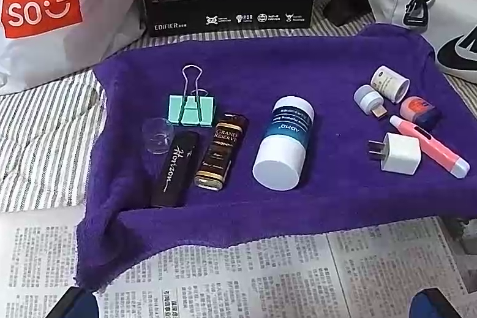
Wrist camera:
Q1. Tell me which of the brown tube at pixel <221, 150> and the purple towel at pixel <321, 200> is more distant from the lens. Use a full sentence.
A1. Out of the brown tube at pixel <221, 150> and the purple towel at pixel <321, 200>, the one further from the camera is the brown tube.

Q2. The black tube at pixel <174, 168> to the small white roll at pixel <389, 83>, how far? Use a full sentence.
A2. The actual distance between the black tube at pixel <174, 168> and the small white roll at pixel <389, 83> is close to 226 mm.

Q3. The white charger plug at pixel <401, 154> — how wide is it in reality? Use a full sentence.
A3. The estimated width of the white charger plug at pixel <401, 154> is 33 mm.

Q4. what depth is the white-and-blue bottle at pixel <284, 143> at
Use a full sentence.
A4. Seen from the camera, the white-and-blue bottle at pixel <284, 143> lies at a depth of 280 mm.

